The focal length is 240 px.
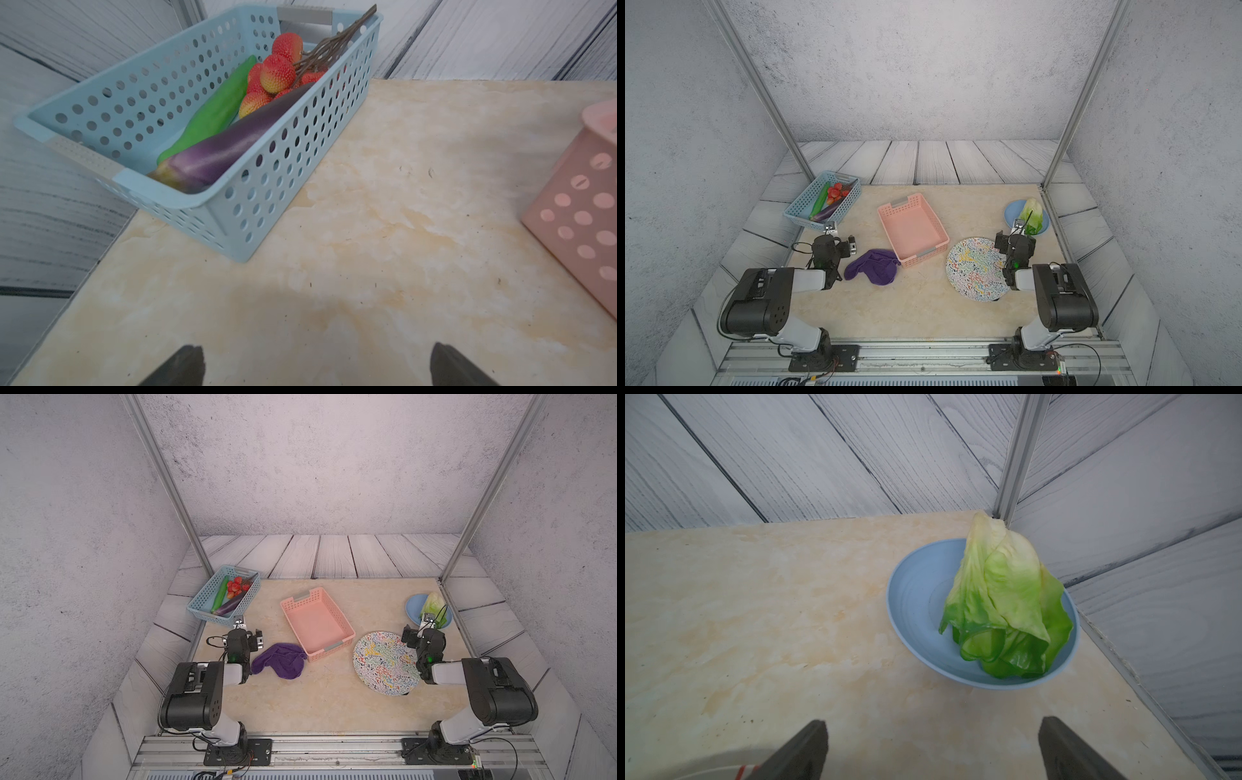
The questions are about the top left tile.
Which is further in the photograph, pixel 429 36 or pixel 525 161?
pixel 429 36

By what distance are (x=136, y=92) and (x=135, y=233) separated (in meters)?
0.121

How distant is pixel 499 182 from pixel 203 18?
1.275 feet

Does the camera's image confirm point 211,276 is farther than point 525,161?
No

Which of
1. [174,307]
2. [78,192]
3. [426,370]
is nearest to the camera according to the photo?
[426,370]

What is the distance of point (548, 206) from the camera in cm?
16.8

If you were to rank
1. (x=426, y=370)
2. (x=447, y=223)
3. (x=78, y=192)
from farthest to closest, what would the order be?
(x=78, y=192)
(x=447, y=223)
(x=426, y=370)

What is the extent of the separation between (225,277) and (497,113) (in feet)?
1.092

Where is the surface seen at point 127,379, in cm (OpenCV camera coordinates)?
(-11.0, 10.5, 13.7)

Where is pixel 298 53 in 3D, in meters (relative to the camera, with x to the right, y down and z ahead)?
(-0.012, -0.144, 0.283)

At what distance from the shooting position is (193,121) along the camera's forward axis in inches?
10.05

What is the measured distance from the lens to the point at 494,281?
16.3 centimetres

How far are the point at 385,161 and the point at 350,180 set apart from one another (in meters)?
0.044

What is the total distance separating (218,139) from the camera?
0.204 m

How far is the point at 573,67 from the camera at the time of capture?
1.033ft

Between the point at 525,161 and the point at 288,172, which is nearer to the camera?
the point at 288,172

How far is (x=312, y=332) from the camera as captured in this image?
5.81 inches

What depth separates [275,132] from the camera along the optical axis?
5.88 inches

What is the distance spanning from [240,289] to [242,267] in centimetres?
1.6

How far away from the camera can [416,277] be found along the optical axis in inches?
6.58

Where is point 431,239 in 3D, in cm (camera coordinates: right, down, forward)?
(9.4, 3.4, 18.6)

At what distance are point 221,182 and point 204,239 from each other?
0.066 meters

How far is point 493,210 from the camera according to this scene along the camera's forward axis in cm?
20.0
